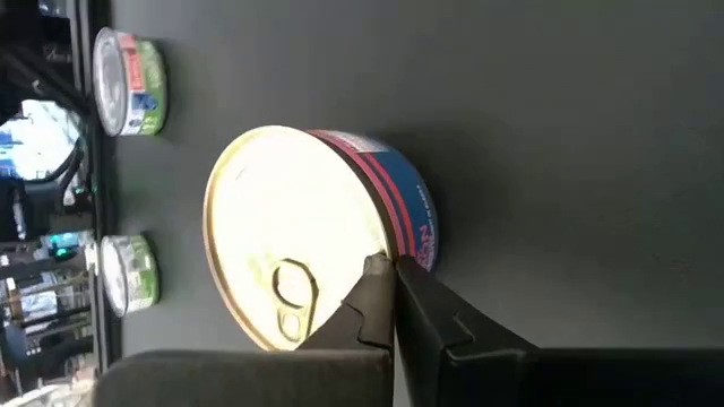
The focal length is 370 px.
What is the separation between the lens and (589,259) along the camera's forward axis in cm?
10.4

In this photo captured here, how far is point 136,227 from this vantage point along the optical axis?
0.423 meters

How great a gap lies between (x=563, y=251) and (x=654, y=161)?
0.108 ft

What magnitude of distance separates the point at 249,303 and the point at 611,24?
5.82 inches

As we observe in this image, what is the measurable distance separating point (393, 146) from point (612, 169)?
7.6cm

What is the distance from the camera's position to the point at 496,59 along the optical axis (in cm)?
11.4

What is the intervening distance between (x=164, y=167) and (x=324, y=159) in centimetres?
27.6

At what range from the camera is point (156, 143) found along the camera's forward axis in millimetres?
338

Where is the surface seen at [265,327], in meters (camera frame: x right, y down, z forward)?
(-0.039, 0.046, 0.142)

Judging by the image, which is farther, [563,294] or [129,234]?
[129,234]

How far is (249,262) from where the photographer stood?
0.145m

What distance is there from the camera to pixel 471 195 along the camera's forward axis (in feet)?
0.416

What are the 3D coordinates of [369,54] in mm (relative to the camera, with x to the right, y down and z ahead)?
(2, -62, 150)

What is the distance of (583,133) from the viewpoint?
10.1cm

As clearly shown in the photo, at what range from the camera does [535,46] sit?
0.106m

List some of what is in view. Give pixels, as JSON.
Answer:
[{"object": "outer wall", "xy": [410, 251]}]

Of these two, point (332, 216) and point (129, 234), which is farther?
point (129, 234)

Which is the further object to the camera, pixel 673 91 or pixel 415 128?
pixel 415 128
